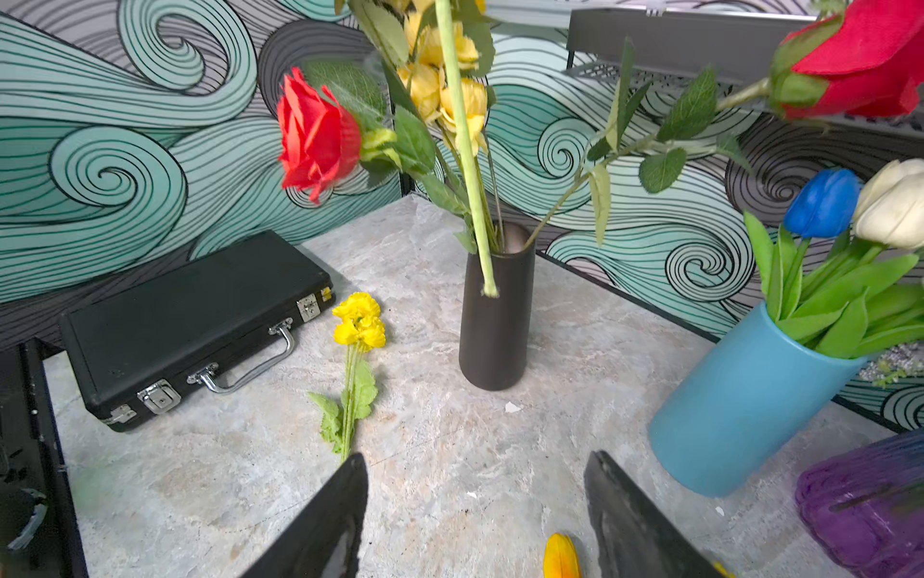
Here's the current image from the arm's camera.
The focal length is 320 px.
Would it be a mistake to say the black vase at (495, 318) is farther from the camera than the yellow bloom at (425, 79)?
no
A scan reads the image's pixels row by row starting from the bottom. Which does it reach first, the yellow bloom at (425, 79) or the black vase at (495, 318)?
the black vase
